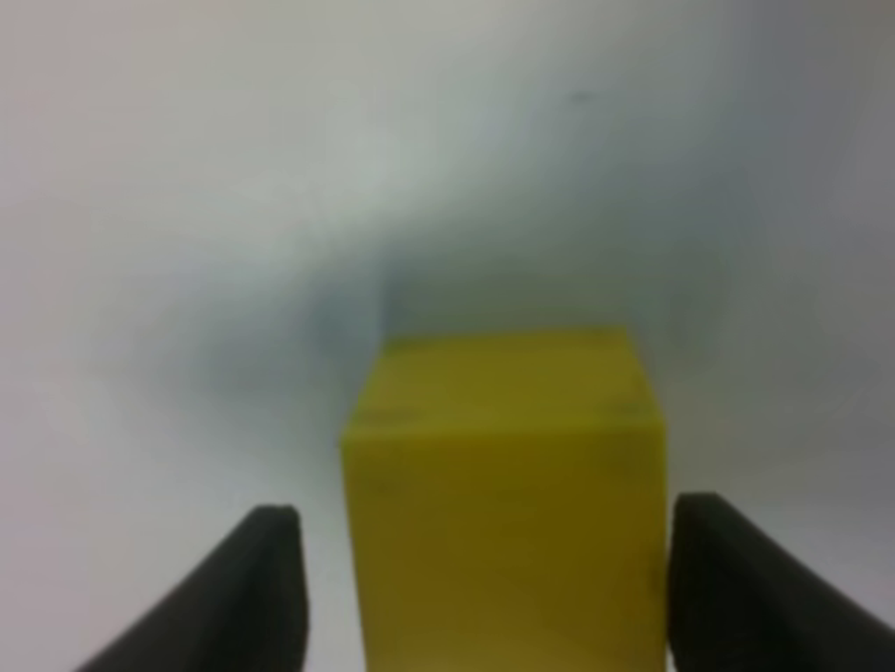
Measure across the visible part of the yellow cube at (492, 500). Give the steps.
True size: about 3.9 cm
Opposite edges: (346, 500), (666, 500)
Size in pixels = 666 - 346 = 320 px
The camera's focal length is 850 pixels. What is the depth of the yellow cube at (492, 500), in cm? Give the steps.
Depth = focal length * true size / size in pixels = 850 * 3.9 / 320 = 10.4 cm
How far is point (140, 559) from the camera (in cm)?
14.9
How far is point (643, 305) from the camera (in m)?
0.134
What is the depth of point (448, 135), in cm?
12.7
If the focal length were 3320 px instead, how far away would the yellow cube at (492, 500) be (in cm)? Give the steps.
Depth = focal length * true size / size in pixels = 3320 * 3.9 / 320 = 40.5 cm
